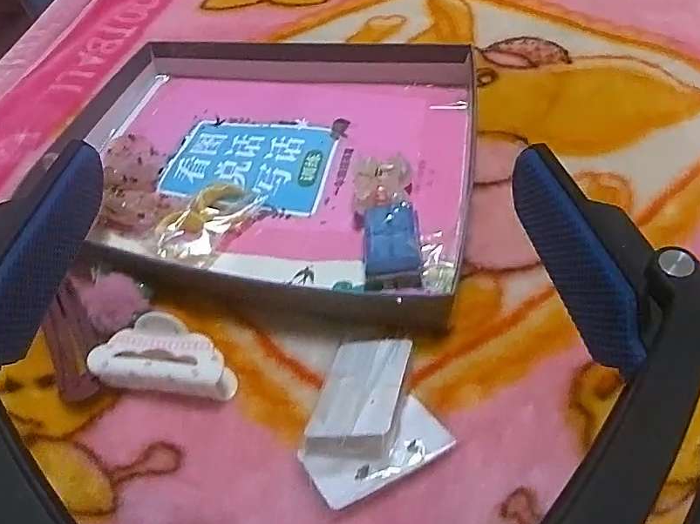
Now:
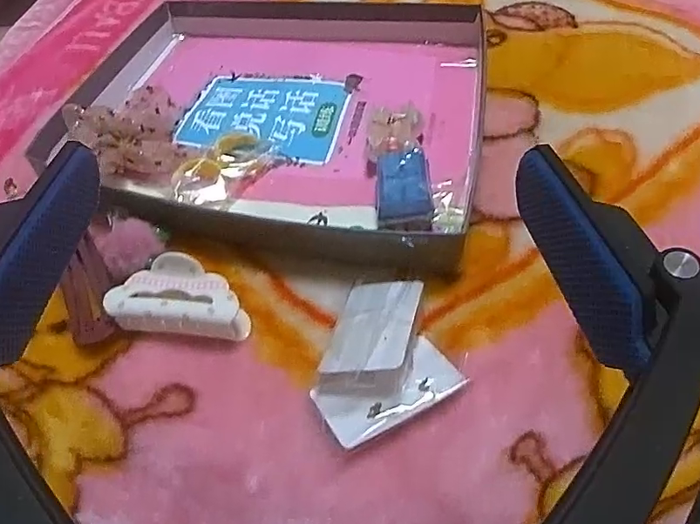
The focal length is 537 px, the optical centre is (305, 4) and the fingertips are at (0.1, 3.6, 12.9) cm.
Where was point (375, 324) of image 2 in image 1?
[362, 387]
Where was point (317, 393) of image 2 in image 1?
[304, 454]
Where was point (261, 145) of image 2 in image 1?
[246, 196]
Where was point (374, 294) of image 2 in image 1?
[361, 355]
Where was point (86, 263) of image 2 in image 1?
[70, 316]
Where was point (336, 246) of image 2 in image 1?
[323, 304]
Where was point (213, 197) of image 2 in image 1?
[197, 250]
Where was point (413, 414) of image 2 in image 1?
[401, 476]
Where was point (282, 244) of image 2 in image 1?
[268, 300]
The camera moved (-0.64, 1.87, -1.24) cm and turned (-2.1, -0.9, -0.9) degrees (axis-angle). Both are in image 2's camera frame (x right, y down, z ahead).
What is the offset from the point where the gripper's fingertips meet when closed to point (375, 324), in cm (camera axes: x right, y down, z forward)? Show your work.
Same point in image 1: (362, 387)
Lens distortion: too large to triangulate
Depth ≈ 21.7 cm
Right of the camera ≈ 3.3 cm
Down from the camera ≈ 15.0 cm
From the fingertips = (right, down, depth) - fingertips = (3.3, 15.0, 21.7) - (0.1, 3.6, 12.9) = (3.2, 11.4, 8.8) cm
Between the fingers? no
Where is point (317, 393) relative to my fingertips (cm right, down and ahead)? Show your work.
Same point in image 1: (304, 454)
Lens distortion: too large to triangulate
Depth ≈ 20.0 cm
Right of the camera ≈ 0.5 cm
Down from the camera ≈ 18.1 cm
From the fingertips = (right, down, depth) - fingertips = (0.5, 18.1, 20.0) - (0.1, 3.6, 12.9) = (0.4, 14.5, 7.1) cm
Between the fingers? no
